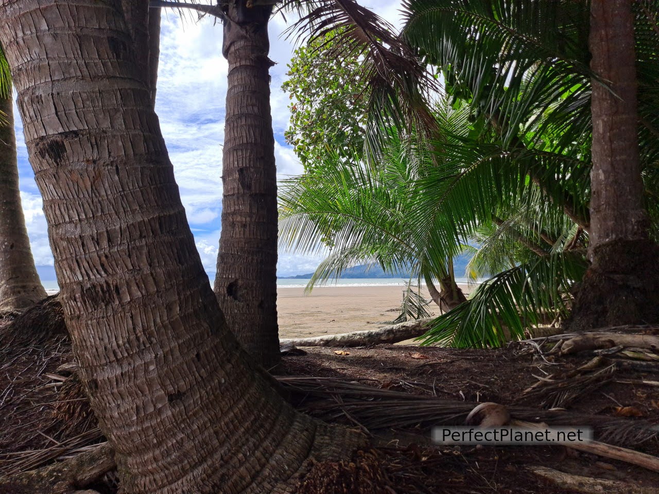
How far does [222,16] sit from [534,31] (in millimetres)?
2955

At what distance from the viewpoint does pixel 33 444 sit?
7.83 feet

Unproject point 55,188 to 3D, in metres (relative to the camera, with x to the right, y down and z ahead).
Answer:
(-1.04, -0.22, 1.83)

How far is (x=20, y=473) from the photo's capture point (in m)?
2.07

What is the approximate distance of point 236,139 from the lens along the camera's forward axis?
323 cm

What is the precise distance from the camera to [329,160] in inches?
281

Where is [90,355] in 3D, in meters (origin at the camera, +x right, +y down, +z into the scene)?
(-0.93, 0.42, 1.86)

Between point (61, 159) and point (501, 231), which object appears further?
point (501, 231)

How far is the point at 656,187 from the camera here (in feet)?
16.9

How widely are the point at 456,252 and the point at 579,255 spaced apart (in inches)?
56.2

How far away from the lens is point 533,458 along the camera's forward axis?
233 cm

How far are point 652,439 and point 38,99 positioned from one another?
3182 millimetres

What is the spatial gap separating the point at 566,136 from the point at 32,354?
17.4 ft

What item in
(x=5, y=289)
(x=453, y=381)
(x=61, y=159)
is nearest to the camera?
(x=61, y=159)

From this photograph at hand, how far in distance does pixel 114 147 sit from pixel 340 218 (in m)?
5.72

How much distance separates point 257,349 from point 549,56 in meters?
3.80

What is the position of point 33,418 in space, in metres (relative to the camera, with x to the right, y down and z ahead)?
(-1.60, 0.93, 2.60)

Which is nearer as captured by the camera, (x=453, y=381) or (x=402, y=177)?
(x=453, y=381)

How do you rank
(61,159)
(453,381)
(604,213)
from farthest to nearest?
(604,213)
(453,381)
(61,159)

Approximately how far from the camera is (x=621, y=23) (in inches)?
166

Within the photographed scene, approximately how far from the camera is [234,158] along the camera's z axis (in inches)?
126

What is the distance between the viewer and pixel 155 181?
6.22 ft
